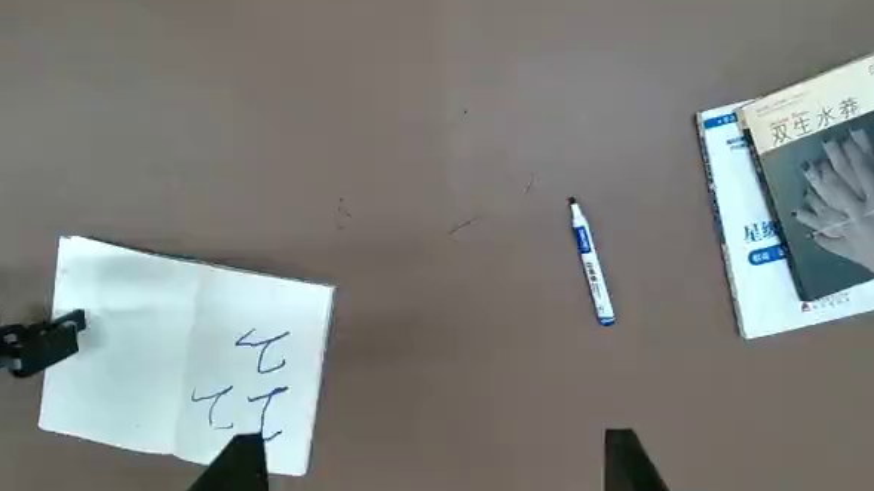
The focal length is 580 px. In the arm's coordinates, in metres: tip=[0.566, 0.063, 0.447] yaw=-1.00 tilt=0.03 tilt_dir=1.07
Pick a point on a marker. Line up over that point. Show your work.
Marker: pixel (580, 226)
Going straight down, the gripper lands at: (472, 247)
Offset right in the picture ≈ 0.110 m
Offset up in the picture ≈ 0.022 m
Picture right, in the arm's axes = (cos(yaw), sin(yaw)) = (cos(-1.00), sin(-1.00)) = (0.540, -0.841)
Picture up, in the arm's axes = (-sin(yaw), cos(yaw)) = (0.841, 0.540)
Move = offset right × picture right + offset up × picture up = 0.110 × (0.540, -0.841) + 0.022 × (0.841, 0.540) = (0.078, -0.081) m
Goal = tip + move = (0.566, 0.063) + (0.078, -0.081) = (0.644, -0.018) m
Length of the move = √(0.078² + (-0.081)²) = 0.112 m
Lined up to begin with (within 0.02 m)? 0.112 ≥ 0.02, so no
